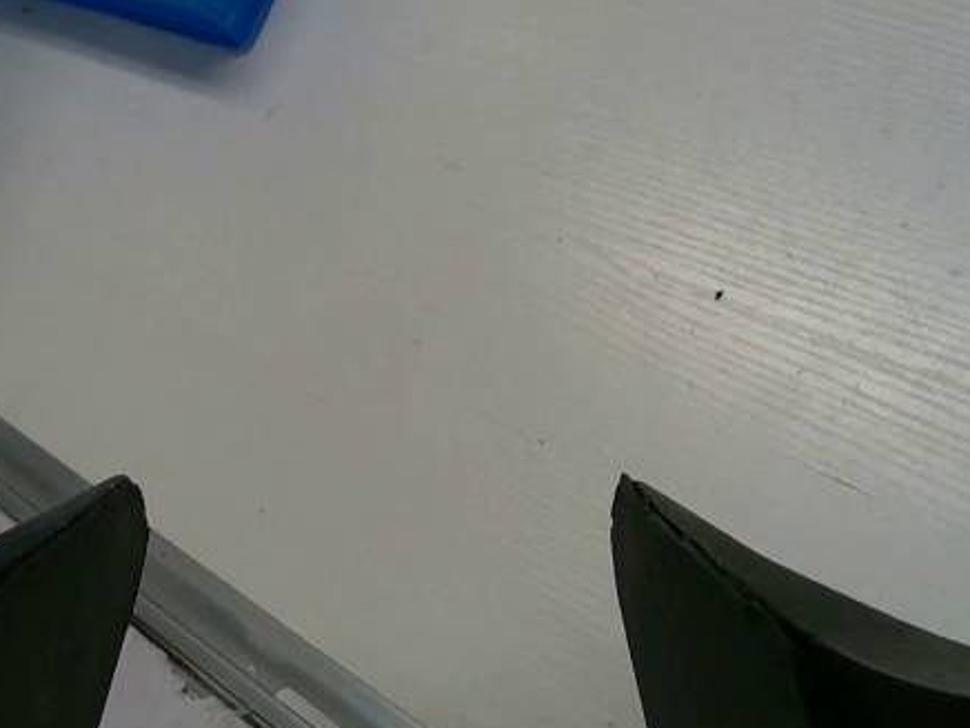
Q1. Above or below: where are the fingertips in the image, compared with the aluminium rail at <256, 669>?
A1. above

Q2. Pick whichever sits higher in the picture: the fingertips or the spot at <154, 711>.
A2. the fingertips

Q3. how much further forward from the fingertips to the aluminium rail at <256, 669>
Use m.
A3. ~0.066 m

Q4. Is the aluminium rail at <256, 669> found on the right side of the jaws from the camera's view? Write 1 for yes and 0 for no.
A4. 0

